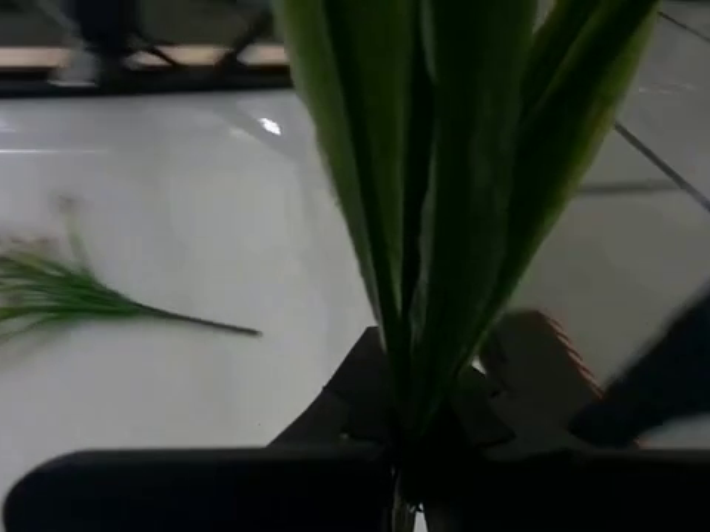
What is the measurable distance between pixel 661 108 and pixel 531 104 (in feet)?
11.659

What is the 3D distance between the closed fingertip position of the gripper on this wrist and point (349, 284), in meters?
0.387

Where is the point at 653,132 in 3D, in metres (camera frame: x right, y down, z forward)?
(1.701, -0.764, 2.708)

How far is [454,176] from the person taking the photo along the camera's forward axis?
0.067m

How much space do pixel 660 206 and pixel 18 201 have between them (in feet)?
7.901

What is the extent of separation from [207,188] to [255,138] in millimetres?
132

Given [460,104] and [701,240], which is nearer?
[460,104]

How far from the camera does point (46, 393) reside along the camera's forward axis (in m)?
0.383

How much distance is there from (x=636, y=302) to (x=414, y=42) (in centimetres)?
191.8

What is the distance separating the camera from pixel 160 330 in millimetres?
436

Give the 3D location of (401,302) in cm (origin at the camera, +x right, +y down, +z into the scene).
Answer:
(0.7, 0.6, 7.4)

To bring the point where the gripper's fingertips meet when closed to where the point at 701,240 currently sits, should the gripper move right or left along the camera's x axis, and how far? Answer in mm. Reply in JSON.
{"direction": "right", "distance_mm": 1463}

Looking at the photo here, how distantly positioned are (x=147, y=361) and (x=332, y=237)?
0.766 ft

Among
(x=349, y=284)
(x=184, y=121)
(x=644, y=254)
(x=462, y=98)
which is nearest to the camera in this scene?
(x=462, y=98)

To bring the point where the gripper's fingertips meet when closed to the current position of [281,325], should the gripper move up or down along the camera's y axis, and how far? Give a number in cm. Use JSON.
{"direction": "down", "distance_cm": 3.6}

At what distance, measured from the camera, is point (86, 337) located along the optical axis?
1.387 ft

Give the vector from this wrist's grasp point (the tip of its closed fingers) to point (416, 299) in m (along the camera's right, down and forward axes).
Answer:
(-0.001, -0.015, -0.036)

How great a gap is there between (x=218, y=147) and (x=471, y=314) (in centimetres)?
63.9

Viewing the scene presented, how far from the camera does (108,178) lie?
585 millimetres

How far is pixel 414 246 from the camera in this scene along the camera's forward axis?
0.235 ft

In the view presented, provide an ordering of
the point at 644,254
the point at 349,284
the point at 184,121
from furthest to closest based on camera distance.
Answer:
the point at 644,254 → the point at 184,121 → the point at 349,284

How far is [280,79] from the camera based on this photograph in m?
0.786

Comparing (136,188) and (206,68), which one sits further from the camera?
(206,68)

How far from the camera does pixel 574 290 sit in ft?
5.590

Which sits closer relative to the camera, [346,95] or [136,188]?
[346,95]

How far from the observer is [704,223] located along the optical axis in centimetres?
209.9

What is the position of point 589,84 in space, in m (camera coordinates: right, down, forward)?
(0.034, -0.026, 0.068)
